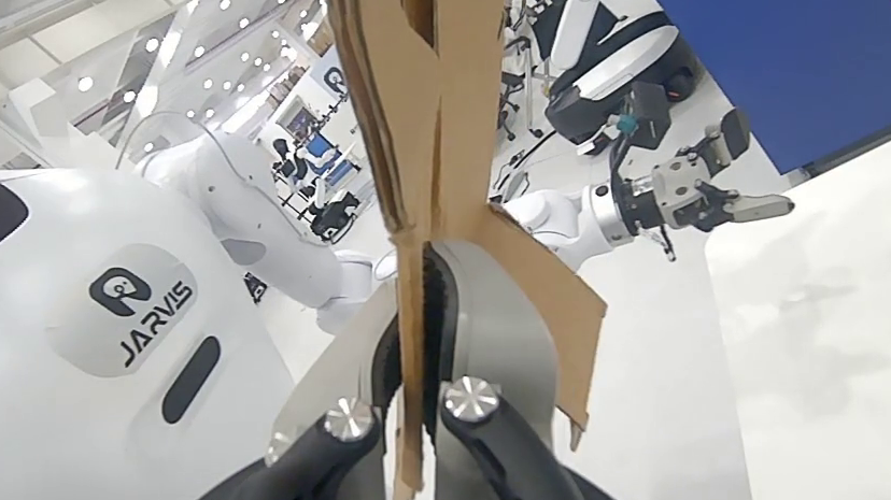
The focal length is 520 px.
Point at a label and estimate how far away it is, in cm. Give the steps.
Position in the image: (112, 323)
Opposite edges: (85, 279), (162, 342)
Apparent span = √((162 - 85)² + (342 - 279)²) = 99 px
True span ≈ 6.0 cm
Distance from the camera = focal length × true span / apparent span = 520 × 6.0 / 99 = 31.5 cm
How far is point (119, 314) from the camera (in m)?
0.311
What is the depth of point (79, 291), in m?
0.302
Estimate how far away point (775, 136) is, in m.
1.468
